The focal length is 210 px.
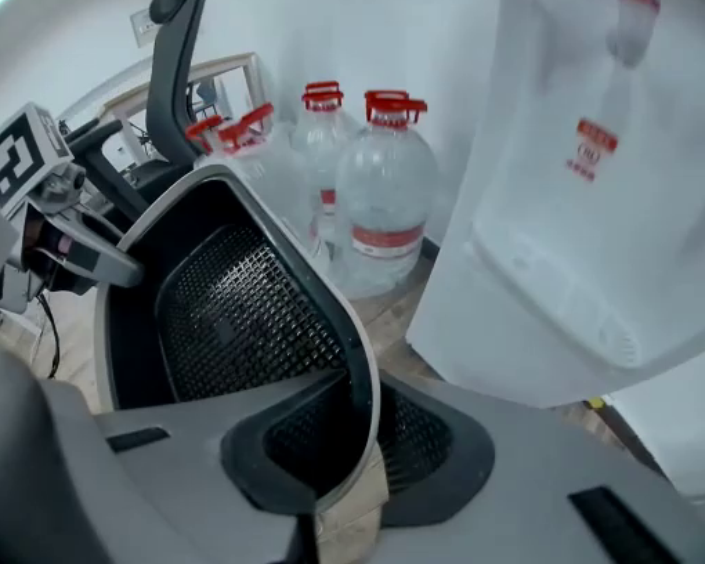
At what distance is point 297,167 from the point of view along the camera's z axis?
43.3cm

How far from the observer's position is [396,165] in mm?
380

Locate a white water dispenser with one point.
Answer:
[637,165]

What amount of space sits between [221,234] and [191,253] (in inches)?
1.72

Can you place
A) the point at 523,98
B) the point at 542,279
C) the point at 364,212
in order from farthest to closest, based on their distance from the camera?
the point at 364,212 → the point at 542,279 → the point at 523,98

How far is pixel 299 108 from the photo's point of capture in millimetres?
881

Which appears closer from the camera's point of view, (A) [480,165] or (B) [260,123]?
(A) [480,165]

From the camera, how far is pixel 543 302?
0.160 meters

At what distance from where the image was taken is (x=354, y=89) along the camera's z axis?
535 millimetres

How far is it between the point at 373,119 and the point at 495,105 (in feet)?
1.005

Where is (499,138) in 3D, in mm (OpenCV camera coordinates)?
(130, -126, 136)

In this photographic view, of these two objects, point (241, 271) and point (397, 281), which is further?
point (397, 281)

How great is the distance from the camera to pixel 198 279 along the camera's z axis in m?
0.177

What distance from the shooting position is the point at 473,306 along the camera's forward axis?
0.906 feet

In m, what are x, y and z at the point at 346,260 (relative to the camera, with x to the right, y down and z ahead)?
(-0.021, -0.070, 0.679)

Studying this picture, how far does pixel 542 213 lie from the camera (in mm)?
146

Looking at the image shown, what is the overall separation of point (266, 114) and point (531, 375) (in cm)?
62.3

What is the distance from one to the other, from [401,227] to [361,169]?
16.6 cm
